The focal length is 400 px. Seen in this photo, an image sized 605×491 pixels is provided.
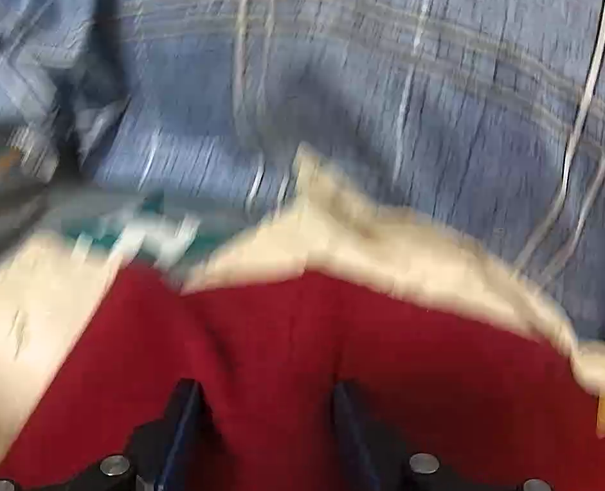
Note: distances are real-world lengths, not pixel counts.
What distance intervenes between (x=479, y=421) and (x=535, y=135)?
0.097 metres

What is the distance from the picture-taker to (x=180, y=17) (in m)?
0.160

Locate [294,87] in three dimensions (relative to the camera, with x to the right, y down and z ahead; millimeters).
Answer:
(-2, -64, 151)

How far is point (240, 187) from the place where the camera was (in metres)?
0.200

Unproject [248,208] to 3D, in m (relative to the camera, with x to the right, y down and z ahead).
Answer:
(-0.027, -0.019, 0.200)

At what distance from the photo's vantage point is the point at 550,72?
0.108 metres

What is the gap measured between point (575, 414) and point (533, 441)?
0.024 metres

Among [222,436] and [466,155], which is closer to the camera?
[222,436]

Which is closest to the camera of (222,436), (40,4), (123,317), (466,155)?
(222,436)

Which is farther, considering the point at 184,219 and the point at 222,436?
the point at 184,219

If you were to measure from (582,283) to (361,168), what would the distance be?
0.349 feet

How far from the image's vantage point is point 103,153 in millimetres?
220

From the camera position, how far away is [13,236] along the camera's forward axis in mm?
181

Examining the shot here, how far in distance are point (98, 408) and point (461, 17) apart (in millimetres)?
170

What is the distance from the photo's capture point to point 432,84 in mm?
128

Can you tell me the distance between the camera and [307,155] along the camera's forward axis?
160mm

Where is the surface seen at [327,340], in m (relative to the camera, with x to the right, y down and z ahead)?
(0.008, 0.028, 0.114)

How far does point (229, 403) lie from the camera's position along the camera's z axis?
9.7 cm

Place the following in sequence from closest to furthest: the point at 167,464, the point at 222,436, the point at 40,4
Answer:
the point at 167,464
the point at 222,436
the point at 40,4

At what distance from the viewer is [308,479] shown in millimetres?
83

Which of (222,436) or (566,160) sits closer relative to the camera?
(222,436)

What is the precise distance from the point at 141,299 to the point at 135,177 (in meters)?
0.123

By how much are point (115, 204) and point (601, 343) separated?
26.0 cm
